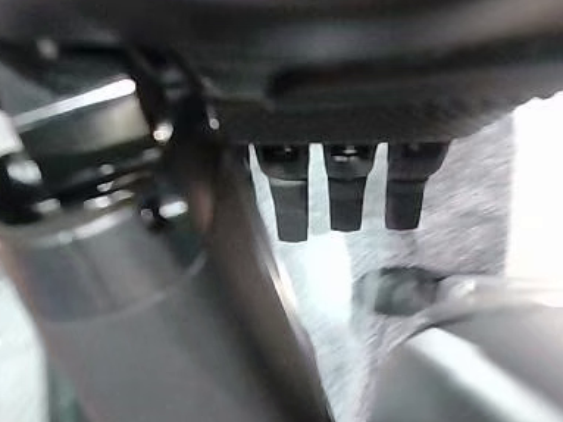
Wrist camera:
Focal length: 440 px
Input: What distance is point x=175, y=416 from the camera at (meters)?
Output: 0.066 meters.
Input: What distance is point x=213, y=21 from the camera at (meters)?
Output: 0.049 meters.
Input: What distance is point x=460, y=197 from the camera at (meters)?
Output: 0.568 meters.
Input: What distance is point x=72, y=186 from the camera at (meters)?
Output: 0.058 meters.
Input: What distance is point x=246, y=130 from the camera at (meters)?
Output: 0.073 meters.
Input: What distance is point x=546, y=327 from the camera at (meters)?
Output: 0.110 meters.
